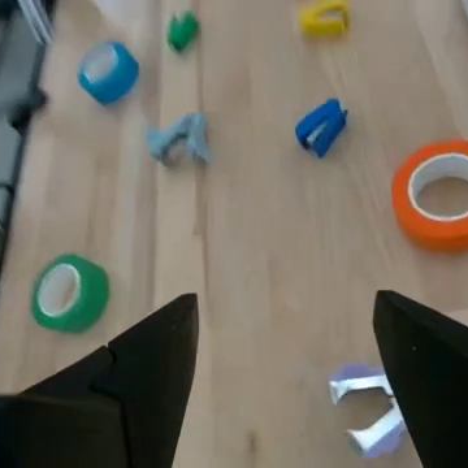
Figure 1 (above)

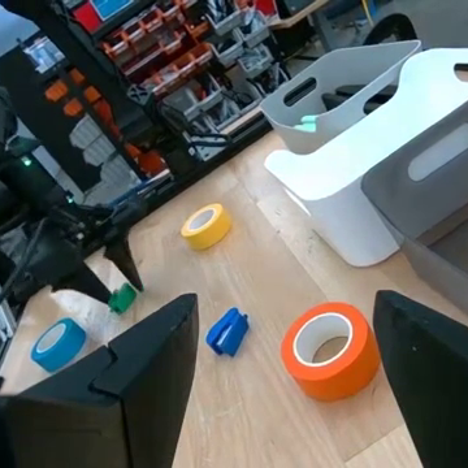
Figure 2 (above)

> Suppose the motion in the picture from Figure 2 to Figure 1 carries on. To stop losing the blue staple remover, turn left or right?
right
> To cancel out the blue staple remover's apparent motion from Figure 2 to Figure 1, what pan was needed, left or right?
right
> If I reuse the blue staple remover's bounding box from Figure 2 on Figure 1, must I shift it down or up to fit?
up
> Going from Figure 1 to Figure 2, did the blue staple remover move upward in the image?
no
